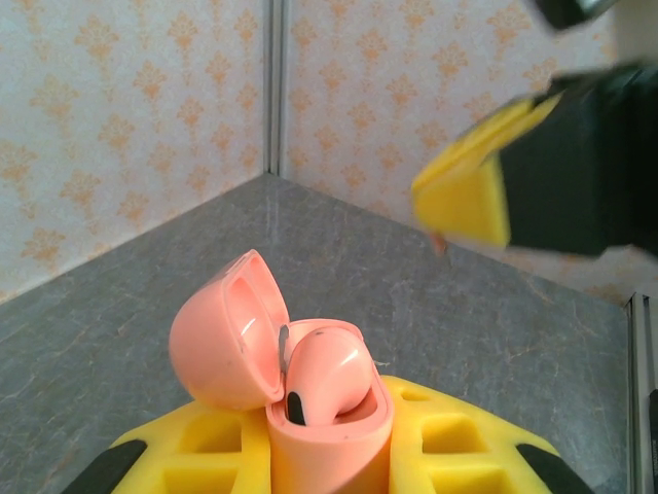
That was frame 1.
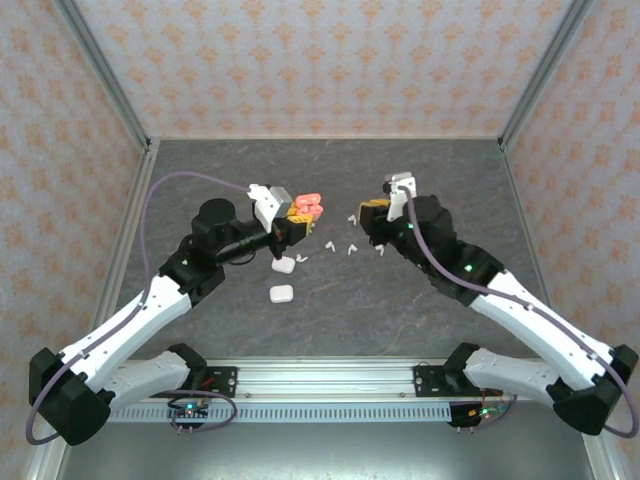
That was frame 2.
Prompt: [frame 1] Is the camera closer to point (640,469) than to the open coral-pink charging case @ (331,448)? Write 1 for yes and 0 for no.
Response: 0

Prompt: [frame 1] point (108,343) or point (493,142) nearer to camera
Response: point (493,142)

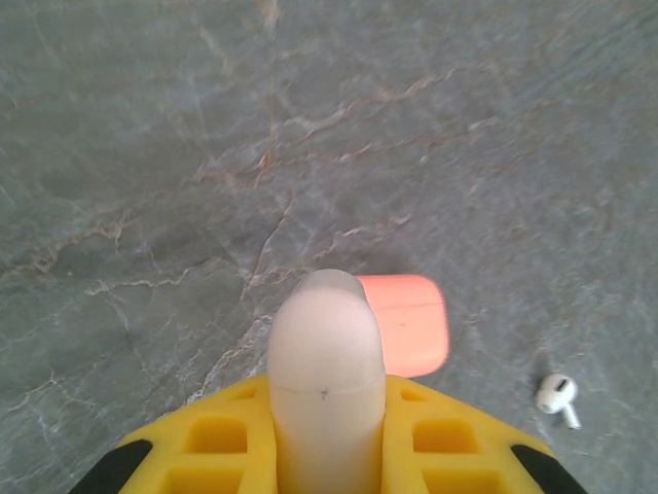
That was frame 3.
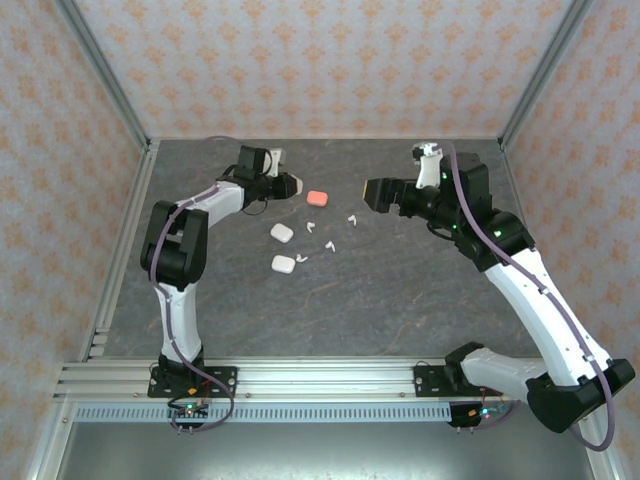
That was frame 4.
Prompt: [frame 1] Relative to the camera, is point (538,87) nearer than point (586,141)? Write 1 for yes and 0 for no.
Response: 0

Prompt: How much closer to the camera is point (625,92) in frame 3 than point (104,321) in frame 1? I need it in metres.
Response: 0.129 metres

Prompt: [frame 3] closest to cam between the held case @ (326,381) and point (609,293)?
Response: the held case @ (326,381)

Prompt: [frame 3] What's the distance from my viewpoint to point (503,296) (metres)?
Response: approx. 0.230 metres

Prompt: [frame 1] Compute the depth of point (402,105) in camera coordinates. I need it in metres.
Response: approx. 0.711 metres

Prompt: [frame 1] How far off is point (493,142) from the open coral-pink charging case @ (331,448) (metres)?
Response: approx. 0.138 metres

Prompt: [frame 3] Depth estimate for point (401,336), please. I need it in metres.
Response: approx. 0.167 metres

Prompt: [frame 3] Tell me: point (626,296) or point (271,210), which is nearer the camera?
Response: point (271,210)

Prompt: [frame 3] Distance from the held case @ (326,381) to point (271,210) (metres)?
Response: approx. 0.121 metres

